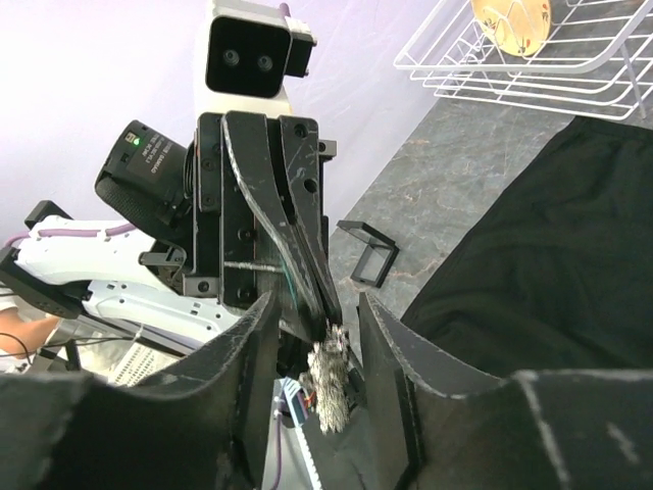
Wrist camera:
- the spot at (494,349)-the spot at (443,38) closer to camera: the spot at (494,349)
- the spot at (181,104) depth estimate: 0.678 meters
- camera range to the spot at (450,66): 0.630 meters
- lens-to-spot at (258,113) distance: 0.200 meters
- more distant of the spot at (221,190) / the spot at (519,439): the spot at (221,190)
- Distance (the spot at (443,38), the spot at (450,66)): 0.168 meters
